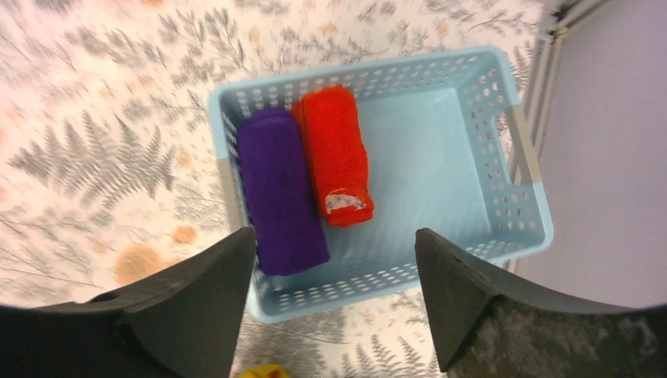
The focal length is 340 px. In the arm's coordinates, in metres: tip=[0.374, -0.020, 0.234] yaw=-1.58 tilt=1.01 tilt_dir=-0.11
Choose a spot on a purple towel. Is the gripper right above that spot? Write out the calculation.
Purple towel: pixel (292, 251)
Going straight down, the gripper lands at: (309, 233)
Error right in the image ~ -0.015 m
Error up in the image ~ -0.016 m
Image right, in the arm's axes = (cos(yaw), sin(yaw)) = (cos(-1.58), sin(-1.58)) = (-0.009, -1.000)
Image up, in the arm's axes = (-sin(yaw), cos(yaw)) = (1.000, -0.009)
Move = error right * image right + error up * image up = -0.015 * (-0.009, -1.000) + (-0.016) * (1.000, -0.009) = (-0.016, 0.015) m
Goal = tip + move = (0.374, -0.020) + (-0.016, 0.015) = (0.358, -0.005) m
Distance to move = sqrt((-0.016)**2 + 0.015**2) = 0.022 m
Lined up (within 0.02 m)? 0.022 >= 0.02, so no
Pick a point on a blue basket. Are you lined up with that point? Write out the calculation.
Blue basket: pixel (434, 98)
Going straight down, the gripper lands at: (309, 233)
Error right in the image ~ 0.155 m
Error up in the image ~ 0.163 m
Image right, in the arm's axes = (cos(yaw), sin(yaw)) = (cos(-1.58), sin(-1.58)) = (-0.009, -1.000)
Image up, in the arm's axes = (-sin(yaw), cos(yaw)) = (1.000, -0.009)
Move = error right * image right + error up * image up = 0.155 * (-0.009, -1.000) + 0.163 * (1.000, -0.009) = (0.162, -0.156) m
Goal = tip + move = (0.374, -0.020) + (0.162, -0.156) = (0.536, -0.176) m
Distance to move = sqrt(0.162**2 + (-0.156)**2) = 0.225 m
Lined up (within 0.02 m)? 0.225 >= 0.02, so no
